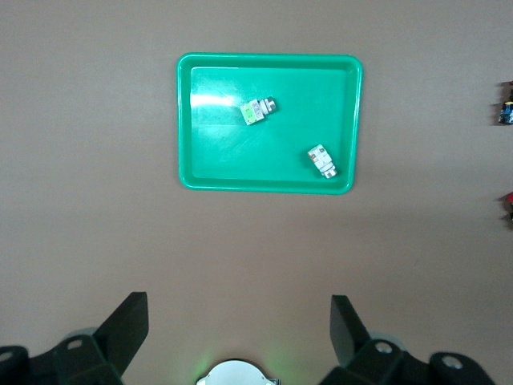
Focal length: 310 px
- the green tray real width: 335 mm
